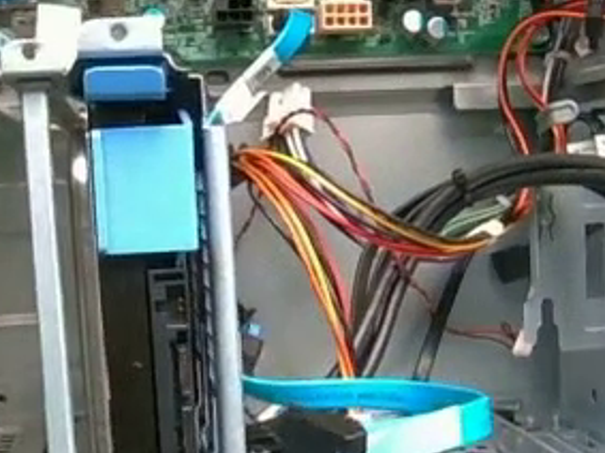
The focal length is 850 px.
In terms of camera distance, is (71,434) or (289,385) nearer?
(71,434)

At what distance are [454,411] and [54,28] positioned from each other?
0.170 m

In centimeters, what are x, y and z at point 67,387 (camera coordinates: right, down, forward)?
(-5.1, 3.5, 17.7)

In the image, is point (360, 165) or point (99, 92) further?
point (360, 165)

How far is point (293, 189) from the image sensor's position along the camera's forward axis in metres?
0.275

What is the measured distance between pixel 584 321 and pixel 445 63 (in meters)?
0.115

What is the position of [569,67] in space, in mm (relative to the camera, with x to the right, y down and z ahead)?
(100, -60, 330)

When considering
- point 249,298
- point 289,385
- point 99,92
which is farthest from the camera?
point 249,298

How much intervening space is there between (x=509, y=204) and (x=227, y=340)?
15.5 centimetres

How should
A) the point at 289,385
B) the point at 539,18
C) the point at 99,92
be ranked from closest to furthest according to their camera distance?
1. the point at 99,92
2. the point at 289,385
3. the point at 539,18

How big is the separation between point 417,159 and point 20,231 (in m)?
0.161

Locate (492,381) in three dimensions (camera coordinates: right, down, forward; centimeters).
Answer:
(8.0, 6.6, 36.2)

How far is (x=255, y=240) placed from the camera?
33.7cm

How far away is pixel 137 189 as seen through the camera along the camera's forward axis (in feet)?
0.573

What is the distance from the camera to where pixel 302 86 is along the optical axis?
13.15 inches

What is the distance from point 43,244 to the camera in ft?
0.572

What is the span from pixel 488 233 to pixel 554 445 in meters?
0.099

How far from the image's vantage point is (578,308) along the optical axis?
0.304 m

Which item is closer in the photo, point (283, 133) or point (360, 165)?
point (283, 133)

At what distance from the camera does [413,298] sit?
1.151 ft

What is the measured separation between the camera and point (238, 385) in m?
0.191

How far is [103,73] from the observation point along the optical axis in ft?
0.545
